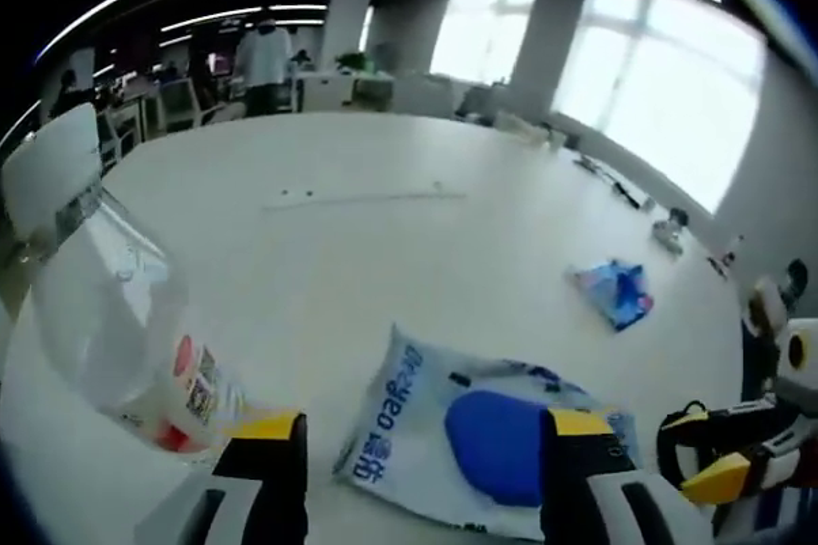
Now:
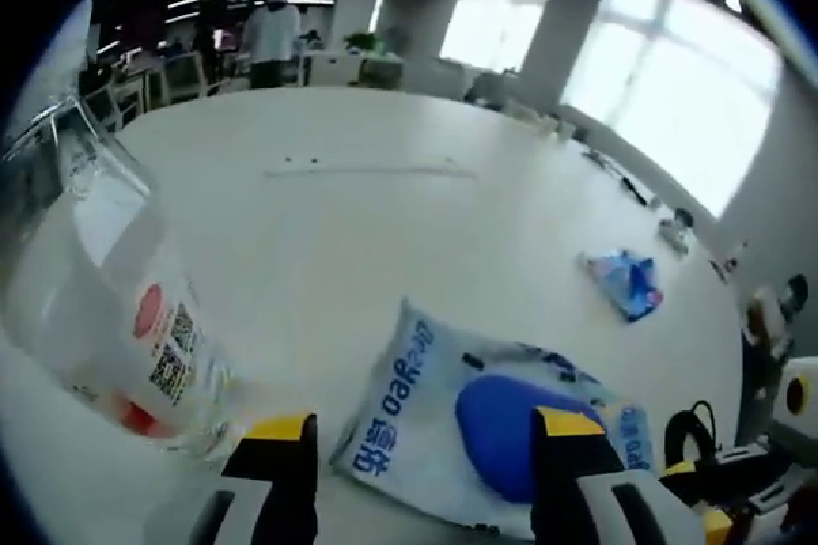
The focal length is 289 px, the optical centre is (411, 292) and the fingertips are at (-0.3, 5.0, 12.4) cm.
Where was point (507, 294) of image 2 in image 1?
[494, 313]
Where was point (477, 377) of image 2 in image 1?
[464, 393]
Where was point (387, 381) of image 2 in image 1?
[381, 400]
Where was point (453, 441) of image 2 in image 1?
[443, 450]
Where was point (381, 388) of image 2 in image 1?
[375, 406]
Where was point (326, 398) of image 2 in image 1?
[328, 417]
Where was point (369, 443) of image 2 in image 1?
[366, 454]
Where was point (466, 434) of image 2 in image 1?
[455, 444]
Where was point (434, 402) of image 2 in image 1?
[424, 417]
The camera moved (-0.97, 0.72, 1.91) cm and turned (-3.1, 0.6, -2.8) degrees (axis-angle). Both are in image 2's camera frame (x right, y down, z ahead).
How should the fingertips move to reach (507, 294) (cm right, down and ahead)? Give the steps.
Match in image 1: (494, 313)
Lens distortion: too large to triangulate
Estimated depth: about 23.4 cm
Right of the camera: about 8.1 cm
Down from the camera: about 0.1 cm
Offset = (right, down, depth) - fingertips = (8.1, 0.1, 23.4) - (-0.3, 5.0, 12.4) = (8.4, -4.9, 11.0) cm
Between the fingers? no
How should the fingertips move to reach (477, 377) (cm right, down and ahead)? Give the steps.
Match in image 1: (464, 393)
Lens distortion: small
Corrected for the turn = (464, 393) rotated by (3.1, -0.6, 2.8) degrees = (455, 378)
Disparity in x = 455 - 477 = -22 px
Pixels from centre = 455 - 411 = 44 px
Depth = (focal length * move right - pixels from centre * move ahead) / disparity = (289 * (-0.97) - 44 * 1.91) / (-22) = (-280.33 - 84.04) / (-22) = -364.37 / (-22) = 16.6 cm
Right of the camera: about 3.9 cm
Down from the camera: about 5.1 cm
Offset = (right, down, depth) - fingertips = (3.9, 5.1, 16.6) - (-0.3, 5.0, 12.4) = (4.2, 0.1, 4.2) cm
Between the fingers? no
